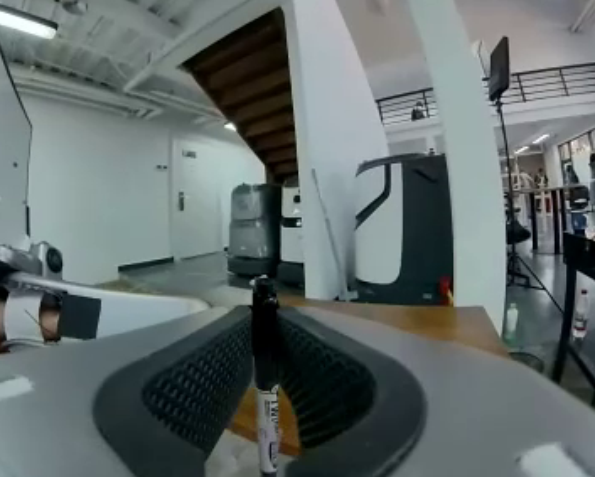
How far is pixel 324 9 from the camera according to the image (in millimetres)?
1860

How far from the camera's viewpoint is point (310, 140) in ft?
4.87

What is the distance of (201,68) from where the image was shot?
2.15m

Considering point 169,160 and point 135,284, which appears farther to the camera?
point 169,160

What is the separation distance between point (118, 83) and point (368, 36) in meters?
6.16

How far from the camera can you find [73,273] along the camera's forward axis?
241.8 cm

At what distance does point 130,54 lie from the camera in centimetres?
188.9

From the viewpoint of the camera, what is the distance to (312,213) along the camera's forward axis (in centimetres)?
155.6

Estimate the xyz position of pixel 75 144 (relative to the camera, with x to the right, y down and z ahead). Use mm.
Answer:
(-2691, -1013, 2252)

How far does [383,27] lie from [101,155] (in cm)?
703.2

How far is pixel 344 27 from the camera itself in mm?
2487

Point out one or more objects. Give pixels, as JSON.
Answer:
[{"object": "black marker", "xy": [265, 390]}]

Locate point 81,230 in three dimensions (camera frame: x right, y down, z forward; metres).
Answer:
(-2.567, 0.027, 2.472)

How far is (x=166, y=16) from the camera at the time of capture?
4.903ft

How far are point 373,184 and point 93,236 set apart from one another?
3.17 m

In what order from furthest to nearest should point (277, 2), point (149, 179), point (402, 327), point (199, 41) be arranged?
point (149, 179), point (199, 41), point (277, 2), point (402, 327)

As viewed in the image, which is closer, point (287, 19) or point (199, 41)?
point (287, 19)

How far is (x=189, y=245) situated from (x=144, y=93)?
2367 mm
